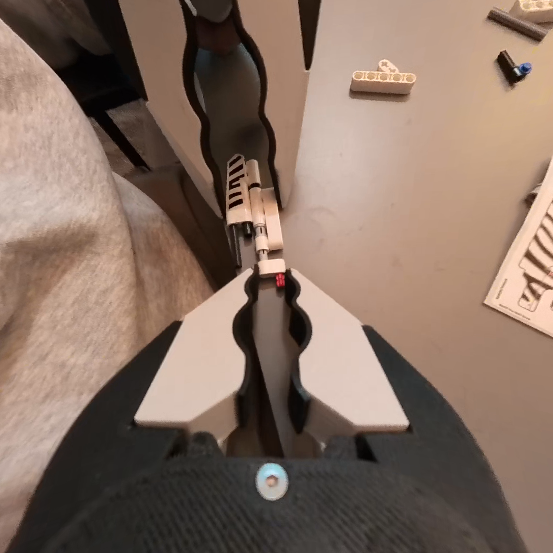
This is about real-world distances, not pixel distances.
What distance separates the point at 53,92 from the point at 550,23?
0.325 m

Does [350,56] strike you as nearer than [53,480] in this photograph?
No

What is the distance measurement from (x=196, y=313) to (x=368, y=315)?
96 millimetres

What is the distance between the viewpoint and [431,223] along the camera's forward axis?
163 millimetres

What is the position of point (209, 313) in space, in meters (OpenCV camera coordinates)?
(-0.024, 0.014, 0.097)

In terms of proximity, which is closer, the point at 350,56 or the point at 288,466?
the point at 288,466

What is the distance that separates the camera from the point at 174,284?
0.180 metres

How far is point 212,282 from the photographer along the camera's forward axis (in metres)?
0.213

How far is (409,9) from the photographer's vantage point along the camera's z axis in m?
0.209

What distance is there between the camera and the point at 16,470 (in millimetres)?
104

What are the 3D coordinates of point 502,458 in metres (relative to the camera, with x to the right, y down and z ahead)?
(0.108, 0.088, 0.126)

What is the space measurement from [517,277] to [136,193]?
0.257 m

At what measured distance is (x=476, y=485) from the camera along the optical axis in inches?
1.99

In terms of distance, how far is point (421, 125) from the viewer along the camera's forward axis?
0.182 meters

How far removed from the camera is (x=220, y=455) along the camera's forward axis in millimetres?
55

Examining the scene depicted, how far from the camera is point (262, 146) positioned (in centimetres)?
18.4

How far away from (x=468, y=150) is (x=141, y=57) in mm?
185

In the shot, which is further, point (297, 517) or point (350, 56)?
point (350, 56)

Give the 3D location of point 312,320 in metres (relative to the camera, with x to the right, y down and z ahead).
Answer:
(0.013, 0.016, 0.095)

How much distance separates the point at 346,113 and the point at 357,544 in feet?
0.696
